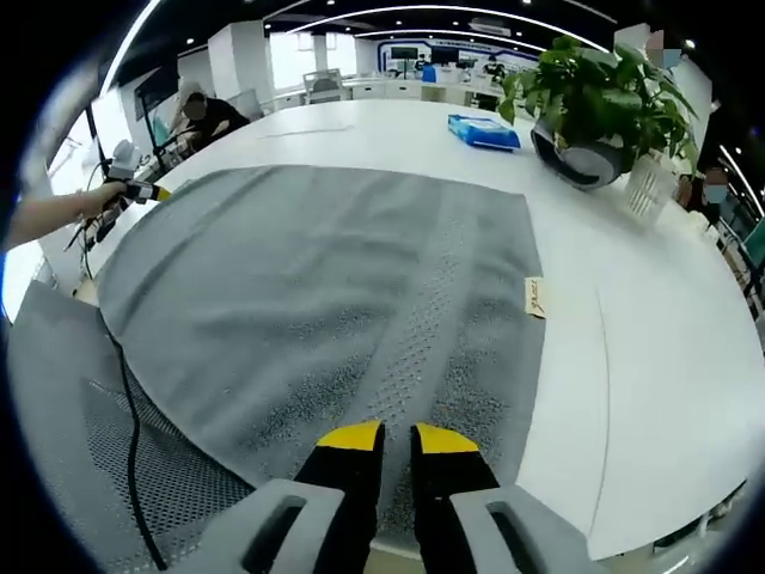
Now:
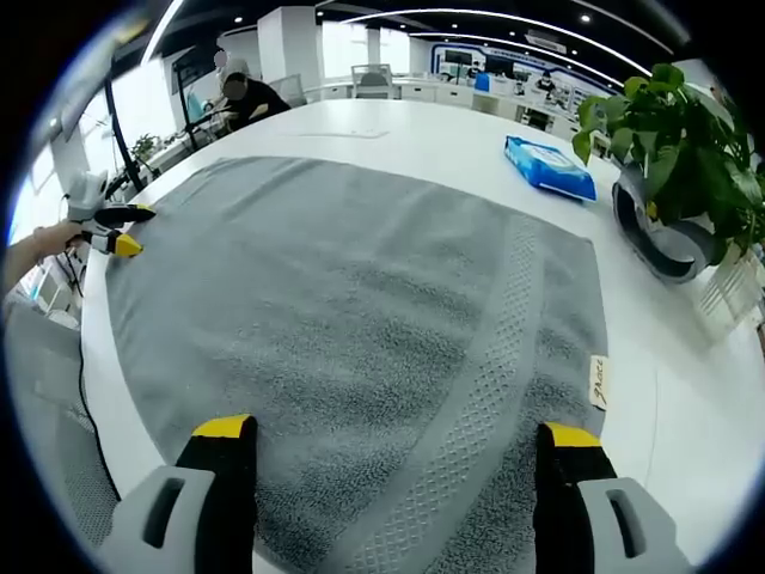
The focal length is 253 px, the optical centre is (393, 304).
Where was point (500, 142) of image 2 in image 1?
[443, 121]
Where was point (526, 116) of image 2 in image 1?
[475, 101]
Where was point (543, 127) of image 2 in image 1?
[493, 108]
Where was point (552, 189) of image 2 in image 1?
[485, 145]
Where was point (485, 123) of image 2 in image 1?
[431, 110]
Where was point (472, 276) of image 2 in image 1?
[431, 188]
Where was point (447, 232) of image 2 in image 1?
[411, 172]
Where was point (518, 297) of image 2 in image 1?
[461, 194]
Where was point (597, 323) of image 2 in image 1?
[520, 204]
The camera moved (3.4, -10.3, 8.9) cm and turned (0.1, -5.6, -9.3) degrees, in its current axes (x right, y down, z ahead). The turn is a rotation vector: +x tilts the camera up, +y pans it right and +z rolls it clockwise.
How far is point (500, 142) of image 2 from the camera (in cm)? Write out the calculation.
Same point in image 1: (443, 121)
Lens distortion: too large to triangulate
Estimated depth ~ 41.1 cm
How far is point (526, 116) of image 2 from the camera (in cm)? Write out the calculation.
Same point in image 1: (475, 101)
Lens distortion: too large to triangulate
Estimated depth ~ 340.2 cm
